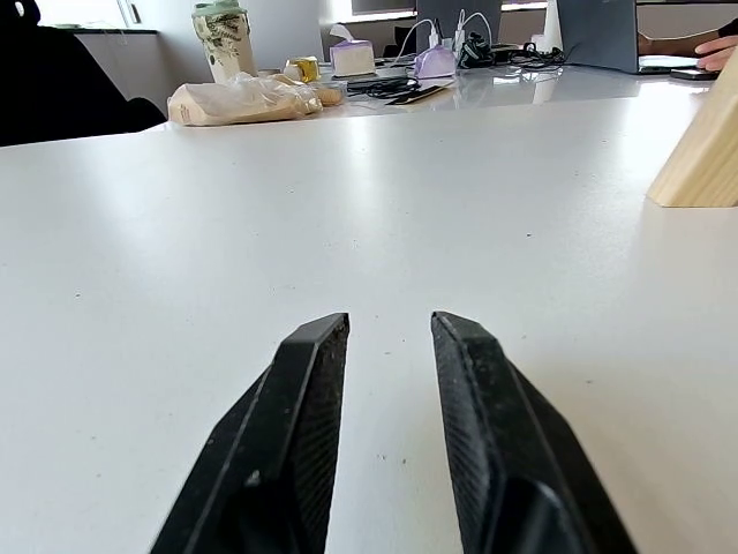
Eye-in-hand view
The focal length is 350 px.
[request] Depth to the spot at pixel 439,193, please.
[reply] The depth is 25.6 cm.
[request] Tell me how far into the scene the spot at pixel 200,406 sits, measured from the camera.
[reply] I'd estimate 11.8 cm.
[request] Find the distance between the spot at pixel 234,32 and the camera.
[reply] 55.3 cm from the camera.
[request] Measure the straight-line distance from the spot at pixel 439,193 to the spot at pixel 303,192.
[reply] Just about 10.8 cm.
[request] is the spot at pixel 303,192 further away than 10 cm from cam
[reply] yes
